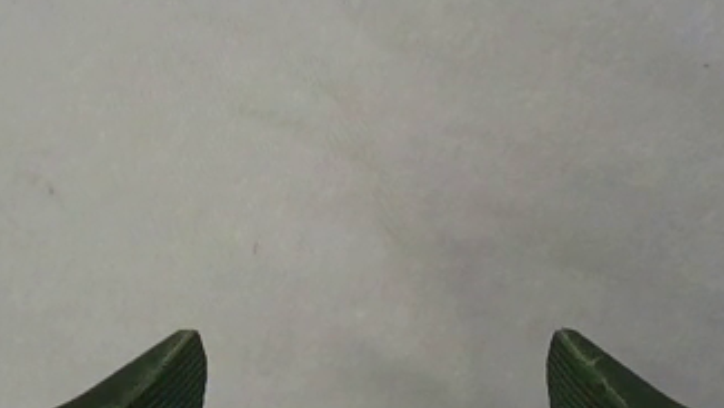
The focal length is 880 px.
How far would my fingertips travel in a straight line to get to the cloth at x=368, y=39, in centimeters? ~10.9 centimeters
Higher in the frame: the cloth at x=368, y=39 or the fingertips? the cloth at x=368, y=39
